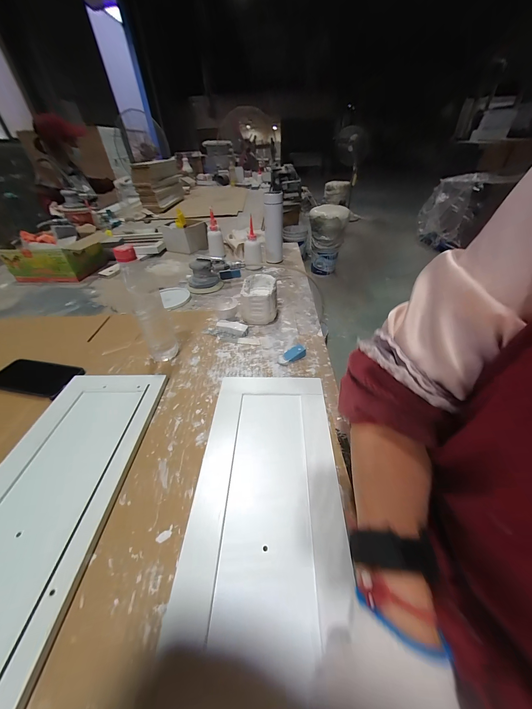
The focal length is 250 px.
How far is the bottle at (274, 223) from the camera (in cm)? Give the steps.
Opposite edges: (273, 192), (273, 264)
True size: about 24.9 cm
Size in pixels = 264 - 192 = 72 px
Distance = focal length * true size / size in pixels = 250 * 24.9 / 72 = 86.5 cm
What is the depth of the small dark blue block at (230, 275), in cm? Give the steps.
Opposite edges: (219, 275), (240, 273)
True size: about 7.2 cm
Size in pixels = sqrt((240 - 219)^2 + (275 - 273)^2) = 21 px
Distance = focal length * true size / size in pixels = 250 * 7.2 / 21 = 85.7 cm
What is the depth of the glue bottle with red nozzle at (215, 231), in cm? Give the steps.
Opposite edges: (210, 208), (218, 258)
True size: about 19.6 cm
Size in pixels = sqrt((218 - 210)^2 + (258 - 208)^2) = 51 px
Distance = focal length * true size / size in pixels = 250 * 19.6 / 51 = 96.1 cm
